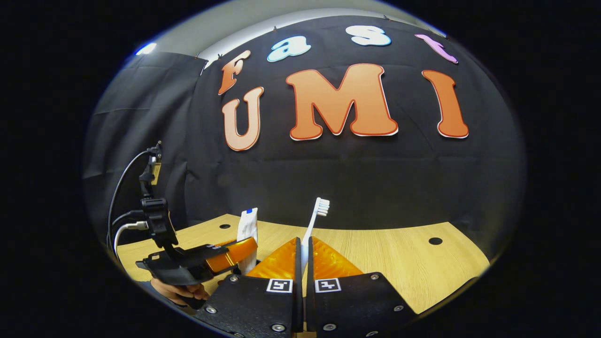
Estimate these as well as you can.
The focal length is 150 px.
Q: Find the distance between the desktop at 399,263 and the camera. [millimetres]
A: 242 millimetres
Q: I need to know: is the toothbrush at 317,206 over 84 millimetres from the camera?
A: yes
Q: What's the camera's distance to pixel 341,280? [millimetres]
A: 62 millimetres
Q: Find out if pixel 407,232 is farther than 200 millimetres from the camera
A: yes
